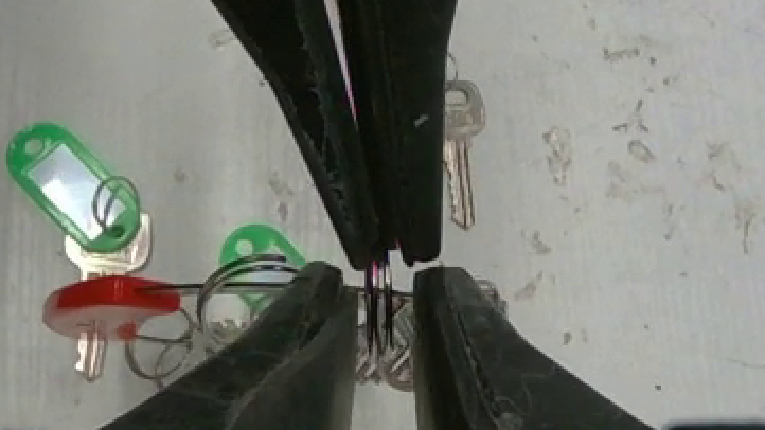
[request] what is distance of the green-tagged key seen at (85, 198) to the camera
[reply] 11 inches.
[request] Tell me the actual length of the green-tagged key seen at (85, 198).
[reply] 2 inches.
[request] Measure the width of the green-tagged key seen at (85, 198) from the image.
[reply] 1 inch.
